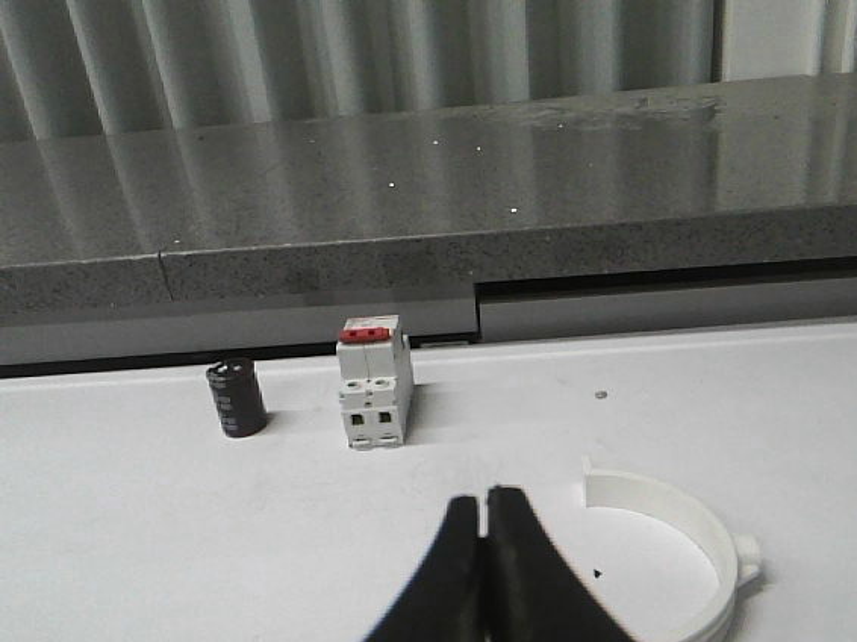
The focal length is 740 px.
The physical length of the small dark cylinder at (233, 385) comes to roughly 5.2cm.
